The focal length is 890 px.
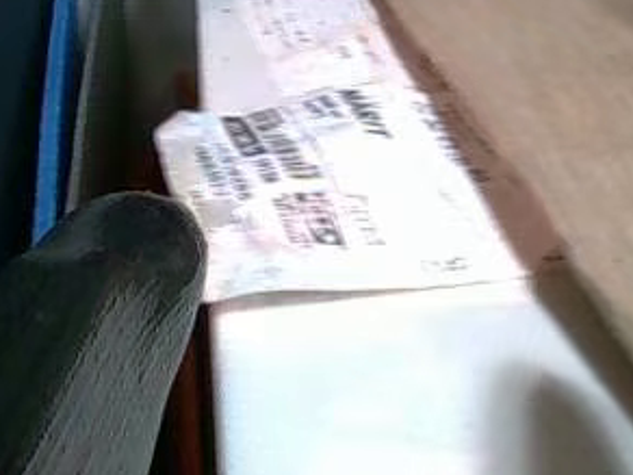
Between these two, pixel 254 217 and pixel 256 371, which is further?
pixel 254 217

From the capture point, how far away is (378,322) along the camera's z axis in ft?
0.493

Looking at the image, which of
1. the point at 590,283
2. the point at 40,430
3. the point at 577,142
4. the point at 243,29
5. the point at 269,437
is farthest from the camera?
the point at 243,29

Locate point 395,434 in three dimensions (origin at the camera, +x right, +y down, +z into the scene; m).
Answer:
(0.011, 0.028, 0.130)

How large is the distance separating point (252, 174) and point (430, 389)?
0.221 feet

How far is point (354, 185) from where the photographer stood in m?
0.185

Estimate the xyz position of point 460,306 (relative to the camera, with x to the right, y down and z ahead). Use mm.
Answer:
(25, 12, 155)

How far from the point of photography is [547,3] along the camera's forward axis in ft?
0.971

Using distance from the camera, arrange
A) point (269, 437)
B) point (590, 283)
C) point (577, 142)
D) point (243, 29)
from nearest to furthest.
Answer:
point (269, 437)
point (590, 283)
point (577, 142)
point (243, 29)

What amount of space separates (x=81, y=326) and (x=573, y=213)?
131 mm

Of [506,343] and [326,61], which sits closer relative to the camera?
[506,343]

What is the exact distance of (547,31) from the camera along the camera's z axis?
0.887ft

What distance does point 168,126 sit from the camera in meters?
0.204

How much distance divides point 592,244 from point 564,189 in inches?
0.80

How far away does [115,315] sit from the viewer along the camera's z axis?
0.078m

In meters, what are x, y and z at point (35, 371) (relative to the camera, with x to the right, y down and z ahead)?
(-0.020, 0.010, 0.068)

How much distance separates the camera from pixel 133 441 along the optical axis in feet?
0.282

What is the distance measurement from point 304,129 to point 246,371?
0.080m

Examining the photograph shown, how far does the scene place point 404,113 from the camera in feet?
0.705

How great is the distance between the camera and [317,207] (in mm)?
177

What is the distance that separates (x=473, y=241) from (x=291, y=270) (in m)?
0.037

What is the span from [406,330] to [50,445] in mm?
89

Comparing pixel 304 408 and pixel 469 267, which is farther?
pixel 469 267
